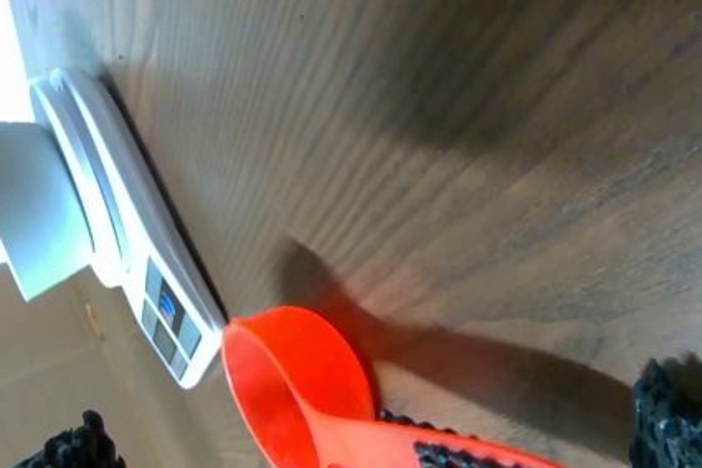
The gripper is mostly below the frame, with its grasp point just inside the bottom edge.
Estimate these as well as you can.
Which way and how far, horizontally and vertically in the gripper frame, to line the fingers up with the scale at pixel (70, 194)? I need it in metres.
Left: 0.178 m, down: 0.027 m
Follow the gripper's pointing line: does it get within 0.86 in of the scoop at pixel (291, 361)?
No
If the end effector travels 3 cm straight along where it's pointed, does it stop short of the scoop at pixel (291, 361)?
Yes
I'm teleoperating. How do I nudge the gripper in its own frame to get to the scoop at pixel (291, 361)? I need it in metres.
Left: 0.023 m, down: 0.027 m, forward: 0.066 m
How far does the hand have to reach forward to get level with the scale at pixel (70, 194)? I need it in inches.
Around 9.2 in
